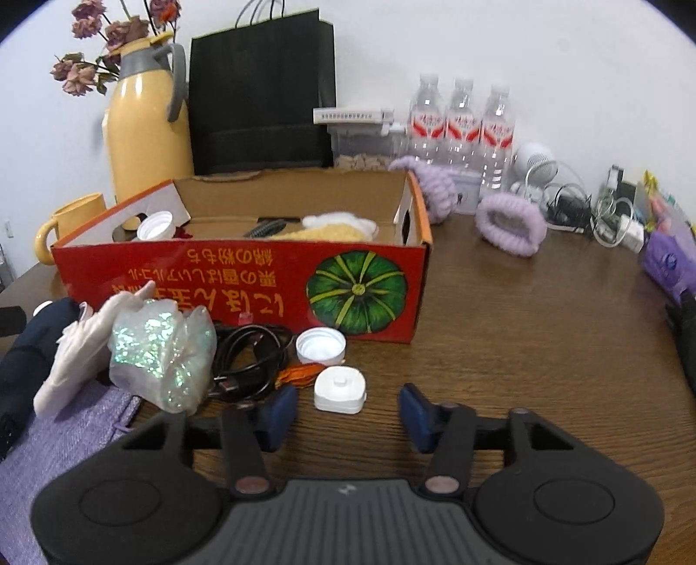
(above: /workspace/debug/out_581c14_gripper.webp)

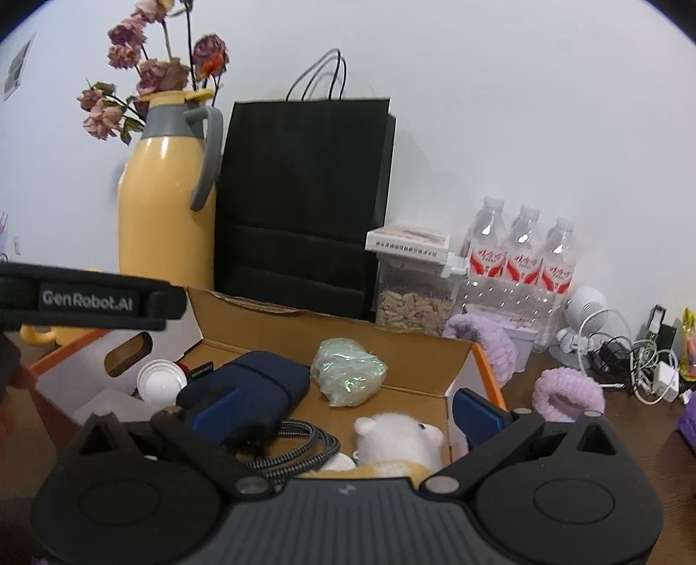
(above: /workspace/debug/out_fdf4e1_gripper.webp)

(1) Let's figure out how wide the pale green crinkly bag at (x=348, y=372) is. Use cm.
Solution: 6.4 centimetres
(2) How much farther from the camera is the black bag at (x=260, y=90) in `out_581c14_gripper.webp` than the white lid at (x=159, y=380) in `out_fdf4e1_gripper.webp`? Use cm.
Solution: 20.3 centimetres
